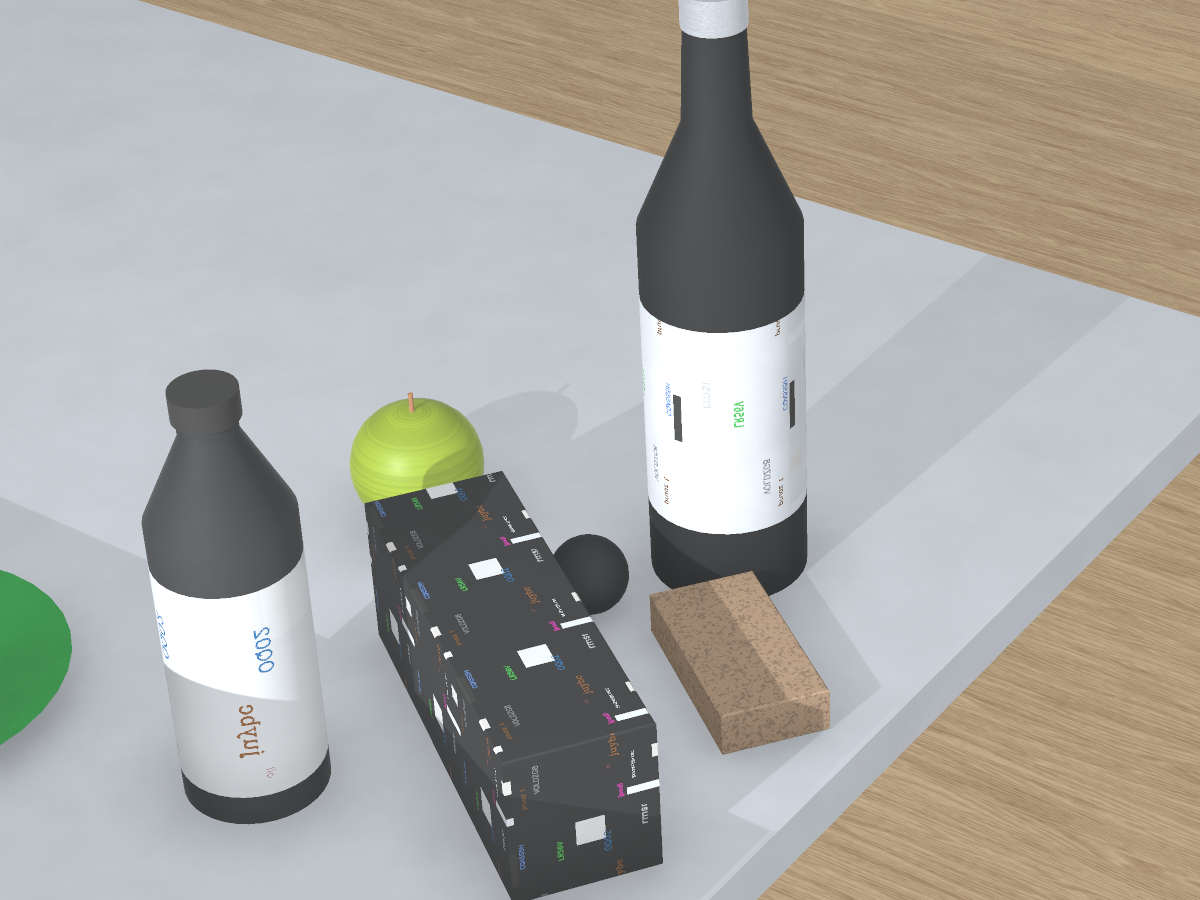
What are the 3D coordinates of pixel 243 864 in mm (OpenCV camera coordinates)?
(-153, 178, 1267)

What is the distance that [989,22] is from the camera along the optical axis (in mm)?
3532

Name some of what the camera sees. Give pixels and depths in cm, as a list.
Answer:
- ball [594,570]: 138.1 cm

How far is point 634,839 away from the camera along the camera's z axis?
1.24 m

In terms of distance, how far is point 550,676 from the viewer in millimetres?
1242

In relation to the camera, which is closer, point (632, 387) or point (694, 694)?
point (694, 694)

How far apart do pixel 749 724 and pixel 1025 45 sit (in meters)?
2.29

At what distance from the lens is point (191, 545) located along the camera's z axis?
1212 millimetres

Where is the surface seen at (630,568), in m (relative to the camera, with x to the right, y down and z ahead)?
(0.015, 0.058, 1.435)

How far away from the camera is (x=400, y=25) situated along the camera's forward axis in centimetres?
360.3

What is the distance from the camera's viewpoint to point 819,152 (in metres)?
3.27

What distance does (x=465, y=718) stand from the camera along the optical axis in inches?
49.01

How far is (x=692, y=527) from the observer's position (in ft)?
4.56

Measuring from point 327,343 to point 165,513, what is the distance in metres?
0.42

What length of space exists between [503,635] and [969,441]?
0.35 meters

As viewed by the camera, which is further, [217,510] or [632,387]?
[632,387]

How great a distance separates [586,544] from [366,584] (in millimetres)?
119

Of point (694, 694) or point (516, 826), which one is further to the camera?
point (694, 694)
